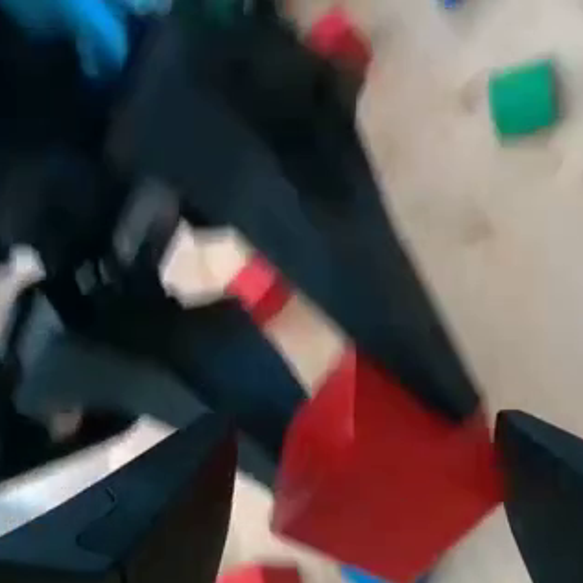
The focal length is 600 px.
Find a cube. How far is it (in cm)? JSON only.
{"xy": [386, 469], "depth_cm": 9.7}
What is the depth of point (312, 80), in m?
0.118
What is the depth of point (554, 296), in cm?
26.8
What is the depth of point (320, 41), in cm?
38.3
